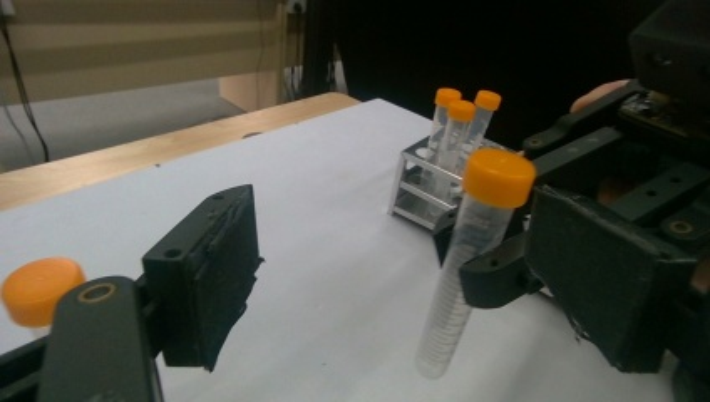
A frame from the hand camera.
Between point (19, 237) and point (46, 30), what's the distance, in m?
I get 1.257 m.
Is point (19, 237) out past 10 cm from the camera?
yes
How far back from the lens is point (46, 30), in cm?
It's roughly 114.6 cm from the lens.
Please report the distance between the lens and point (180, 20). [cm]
About 139.3 cm from the camera.
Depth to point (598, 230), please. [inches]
Around 2.5 in.
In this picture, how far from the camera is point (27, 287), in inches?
About 4.4 in.
